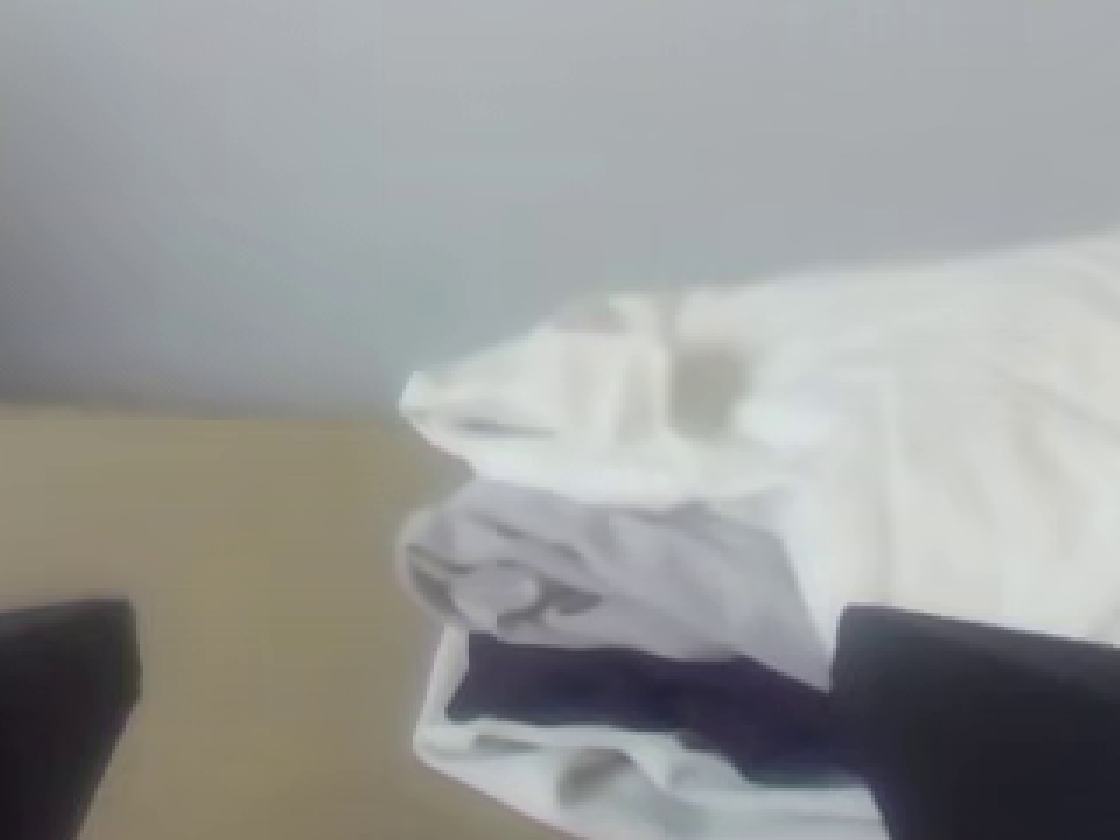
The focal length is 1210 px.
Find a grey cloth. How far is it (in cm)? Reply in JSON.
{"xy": [547, 572], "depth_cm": 34.9}
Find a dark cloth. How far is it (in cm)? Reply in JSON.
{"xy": [733, 708], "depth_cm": 32.9}
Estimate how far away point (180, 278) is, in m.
0.782
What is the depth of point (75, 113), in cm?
75.4
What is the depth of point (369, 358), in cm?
78.4
